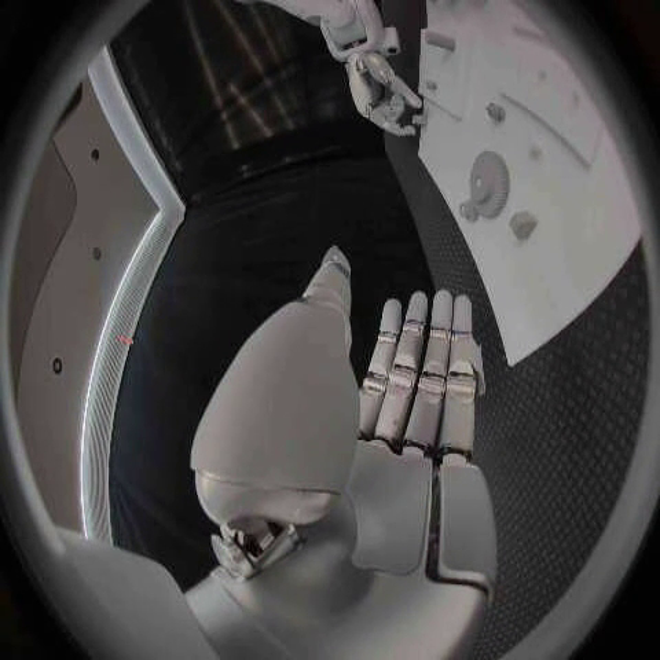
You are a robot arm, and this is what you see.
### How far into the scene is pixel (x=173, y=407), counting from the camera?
From where the picture was taken, pixel (x=173, y=407) is about 684 millimetres away.

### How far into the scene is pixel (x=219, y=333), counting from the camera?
From where the picture was taken, pixel (x=219, y=333) is about 803 millimetres away.

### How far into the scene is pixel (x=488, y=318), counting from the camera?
From where the picture was taken, pixel (x=488, y=318) is about 195 millimetres away.

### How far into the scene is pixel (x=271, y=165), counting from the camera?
From where the picture was taken, pixel (x=271, y=165) is about 1377 millimetres away.

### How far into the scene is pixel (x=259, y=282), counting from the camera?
From where the picture was taken, pixel (x=259, y=282) is about 887 millimetres away.

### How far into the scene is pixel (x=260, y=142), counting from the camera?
From where the picture was taken, pixel (x=260, y=142) is about 1208 millimetres away.

